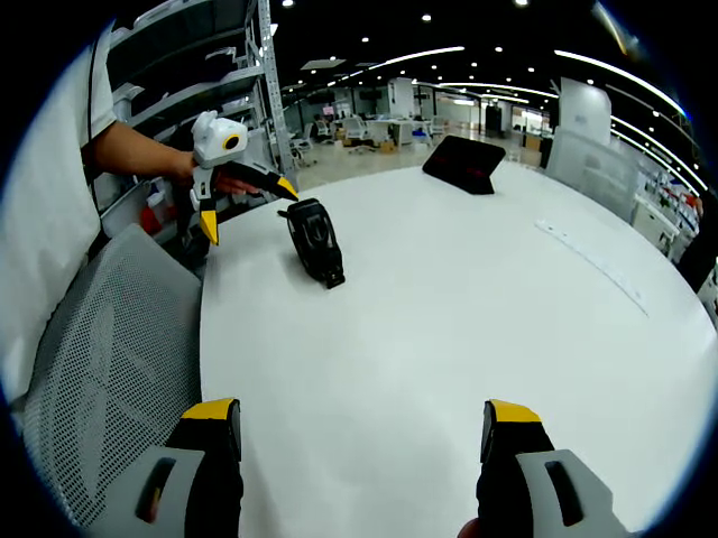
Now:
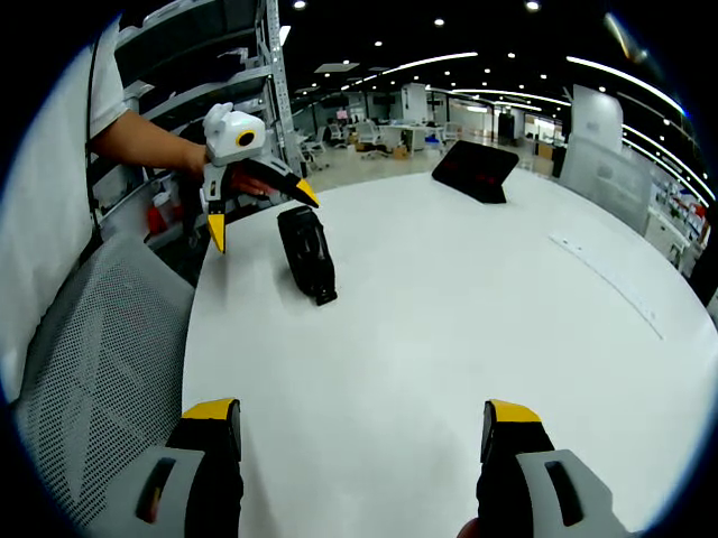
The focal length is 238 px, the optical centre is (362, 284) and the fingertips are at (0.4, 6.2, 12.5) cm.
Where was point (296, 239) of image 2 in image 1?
[307, 227]
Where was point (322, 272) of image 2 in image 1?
[331, 259]
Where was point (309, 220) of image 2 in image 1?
[318, 210]
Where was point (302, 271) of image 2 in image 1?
[311, 258]
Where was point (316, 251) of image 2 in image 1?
[326, 239]
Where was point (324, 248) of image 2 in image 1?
[332, 236]
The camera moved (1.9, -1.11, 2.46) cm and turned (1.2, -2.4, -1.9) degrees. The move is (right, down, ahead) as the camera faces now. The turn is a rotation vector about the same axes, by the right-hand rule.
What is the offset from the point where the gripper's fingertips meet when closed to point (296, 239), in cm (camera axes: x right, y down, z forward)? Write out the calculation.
Same point in image 1: (307, 227)
Lens distortion: small
With the camera's turn undone = (307, 227) rotated by (-1.2, 2.4, 1.9) degrees = (319, 231)
Disparity in x = 319 − 296 = 23 px
Pixels from centre = 319 − 362 = -43 px
Depth = (focal length × move right − pixels from centre × move ahead) / disparity = (238 × 1.9 − (-43) × 2.46) / 23 = (452.2 − (-105.78)) / 23 = 557.98 / 23 = 24.3 cm
Right of the camera ≈ -7.0 cm
Down from the camera ≈ -4.8 cm
From the fingertips = (right, down, depth) − fingertips = (-7.0, -4.8, 24.3) − (0.4, 6.2, 12.5) = (-7.4, -11.0, 11.8) cm
Between the fingers? no
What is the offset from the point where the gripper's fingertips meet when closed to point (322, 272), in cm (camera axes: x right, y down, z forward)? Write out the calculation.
Same point in image 1: (331, 259)
Lens distortion: small
With the camera's turn undone = (331, 259) rotated by (-1.2, 2.4, 1.9) degrees = (342, 263)
Disparity in x = 342 − 322 = 20 px
Pixels from centre = 342 − 362 = -20 px
Depth = (focal length × move right − pixels from centre × move ahead) / disparity = (238 × 1.9 − (-20) × 2.46) / 20 = (452.2 − (-49.2)) / 20 = 501.4 / 20 = 25.1 cm
Right of the camera = (x − centre x) × depth / focal length = (322 − 362) × 25.1 / 238 = -4.2 cm
Down from the camera = (y − centre y) × depth / focal length = (272 − 284) × 25.1 / 238 = -1.3 cm
From the fingertips = (right, down, depth) − fingertips = (-4.2, -1.3, 25.1) − (0.4, 6.2, 12.5) = (-4.6, -7.5, 12.6) cm
Between the fingers? no
